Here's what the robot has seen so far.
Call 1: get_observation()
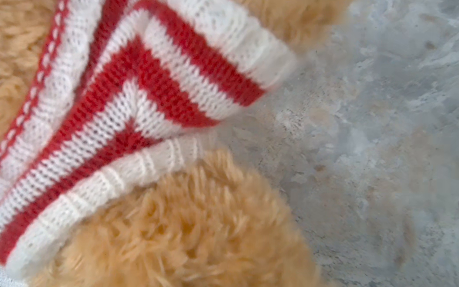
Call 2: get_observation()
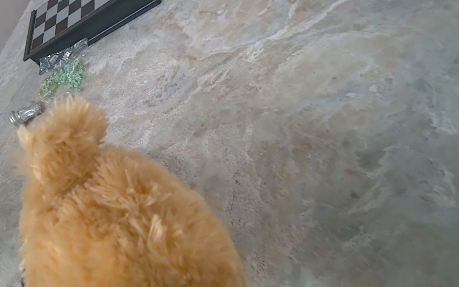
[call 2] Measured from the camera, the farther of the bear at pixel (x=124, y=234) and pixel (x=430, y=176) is pixel (x=430, y=176).
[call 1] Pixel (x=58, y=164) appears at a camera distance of 2.9 inches.
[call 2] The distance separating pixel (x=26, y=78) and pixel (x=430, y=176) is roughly 22.4 inches.
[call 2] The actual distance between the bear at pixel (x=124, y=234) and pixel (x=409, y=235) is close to 8.5 inches.
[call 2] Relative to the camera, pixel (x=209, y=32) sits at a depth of 14.9 inches.
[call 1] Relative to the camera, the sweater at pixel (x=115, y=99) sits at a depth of 3.0 inches.
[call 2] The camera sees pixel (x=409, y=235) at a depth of 9.6 inches.
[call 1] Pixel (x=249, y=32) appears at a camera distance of 3.2 inches.
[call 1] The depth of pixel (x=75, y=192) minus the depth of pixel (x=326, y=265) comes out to -4.0 inches.
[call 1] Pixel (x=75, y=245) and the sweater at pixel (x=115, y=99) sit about 1.7 inches from each other.
